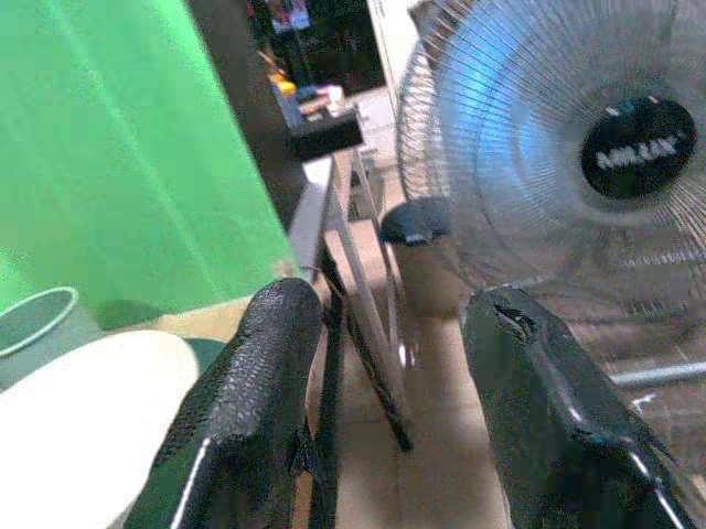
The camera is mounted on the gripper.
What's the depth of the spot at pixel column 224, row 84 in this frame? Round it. 35 centimeters.
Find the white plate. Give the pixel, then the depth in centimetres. column 77, row 408, 26 centimeters
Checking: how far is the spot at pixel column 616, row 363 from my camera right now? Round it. 55 centimeters.
